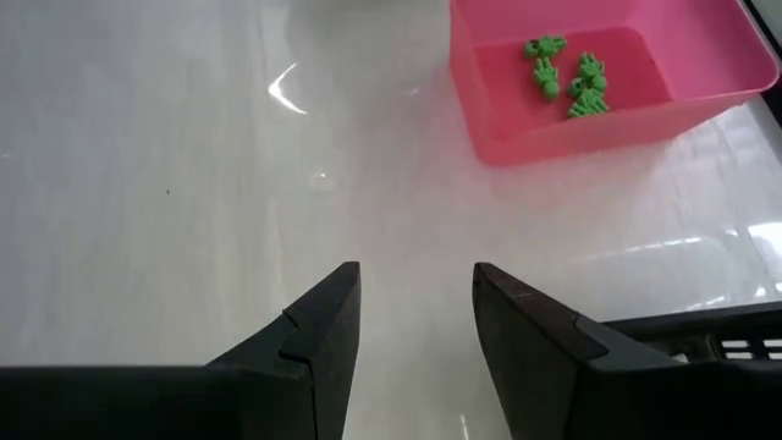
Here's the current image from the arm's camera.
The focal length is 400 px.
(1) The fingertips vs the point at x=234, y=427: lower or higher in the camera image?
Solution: higher
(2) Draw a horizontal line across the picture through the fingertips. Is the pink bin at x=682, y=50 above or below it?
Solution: above
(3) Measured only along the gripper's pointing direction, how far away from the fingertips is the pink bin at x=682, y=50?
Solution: 23.1 cm
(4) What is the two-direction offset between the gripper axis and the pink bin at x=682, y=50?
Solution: 21.1 cm to the right; 7.1 cm up
